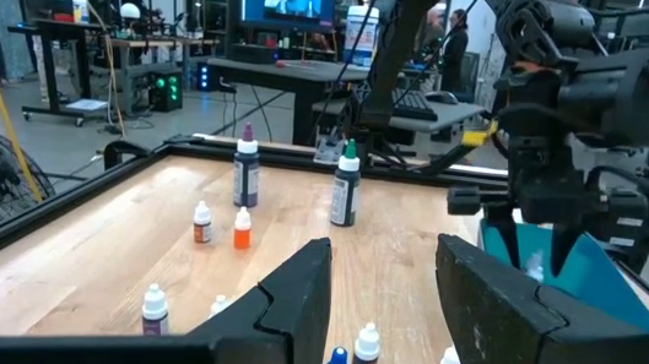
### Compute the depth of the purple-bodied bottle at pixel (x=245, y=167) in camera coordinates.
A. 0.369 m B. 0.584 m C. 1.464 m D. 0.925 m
B

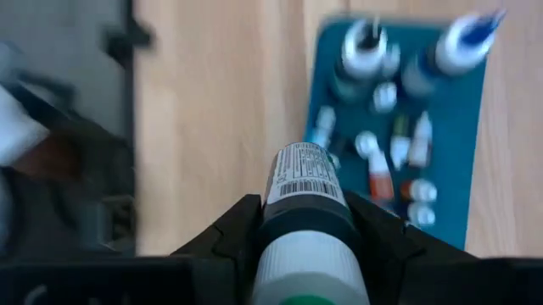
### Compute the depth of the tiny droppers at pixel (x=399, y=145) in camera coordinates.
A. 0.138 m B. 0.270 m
B

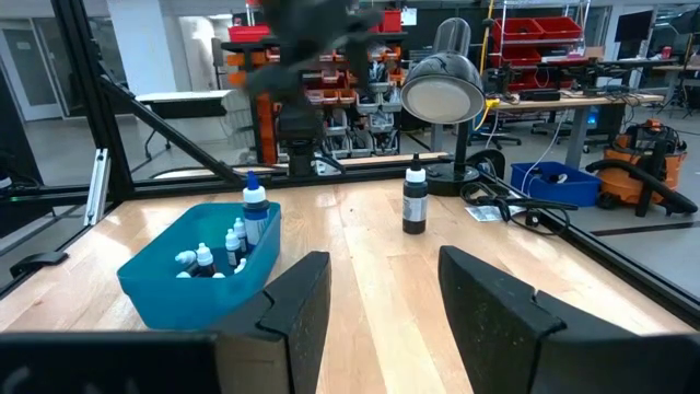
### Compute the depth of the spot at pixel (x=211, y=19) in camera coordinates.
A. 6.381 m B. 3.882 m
B

